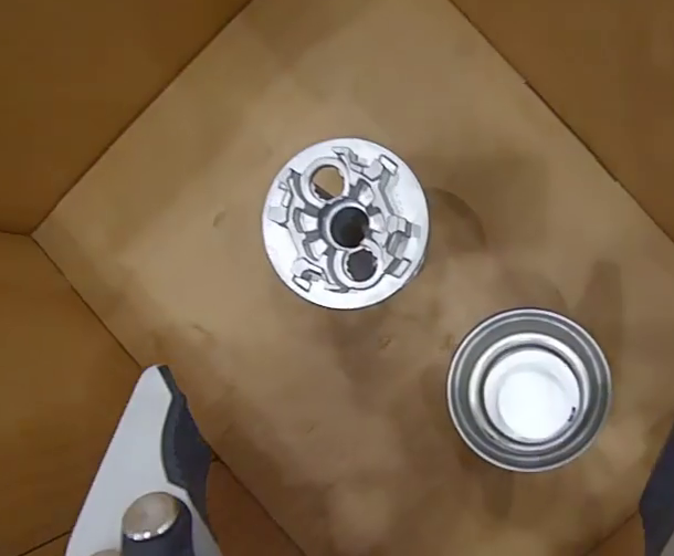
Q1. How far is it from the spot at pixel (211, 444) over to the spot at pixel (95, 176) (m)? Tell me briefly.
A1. Around 0.143 m.

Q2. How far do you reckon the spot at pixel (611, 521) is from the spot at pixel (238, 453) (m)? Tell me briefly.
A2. Around 0.175 m.

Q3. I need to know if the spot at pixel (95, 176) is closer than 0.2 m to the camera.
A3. no

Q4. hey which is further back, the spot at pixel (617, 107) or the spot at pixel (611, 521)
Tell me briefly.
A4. That's the spot at pixel (611, 521).

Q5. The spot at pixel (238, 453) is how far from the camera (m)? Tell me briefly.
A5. That's 0.264 m.

